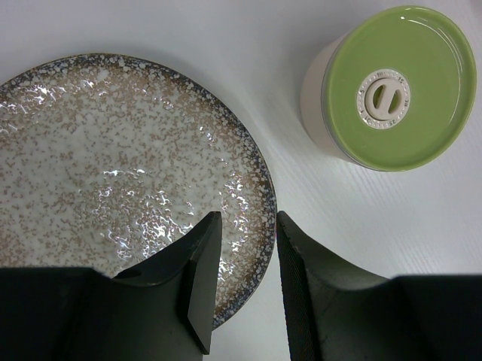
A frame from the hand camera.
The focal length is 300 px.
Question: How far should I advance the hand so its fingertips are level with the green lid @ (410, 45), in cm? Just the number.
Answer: 12.5

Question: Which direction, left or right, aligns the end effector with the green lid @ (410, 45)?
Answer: right

